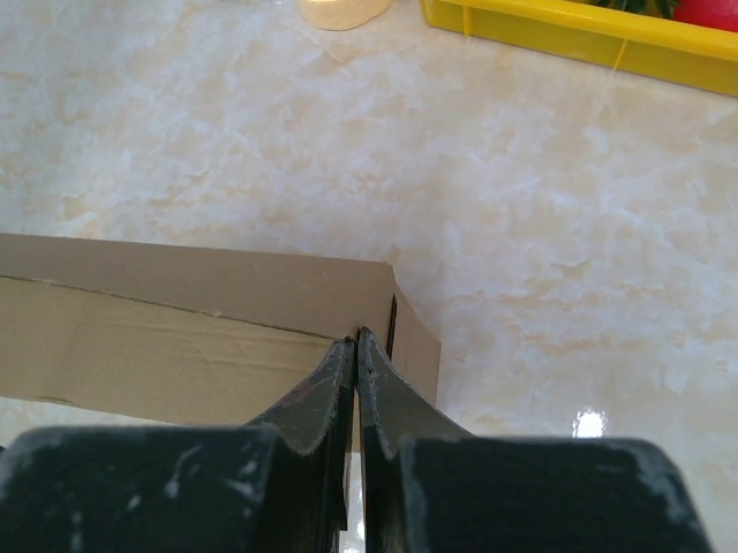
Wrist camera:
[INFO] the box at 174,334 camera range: 20 cm
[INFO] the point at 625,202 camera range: 34 cm
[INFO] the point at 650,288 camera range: 32 cm
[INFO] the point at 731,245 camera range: 32 cm
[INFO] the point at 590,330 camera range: 33 cm
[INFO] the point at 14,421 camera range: 43 cm
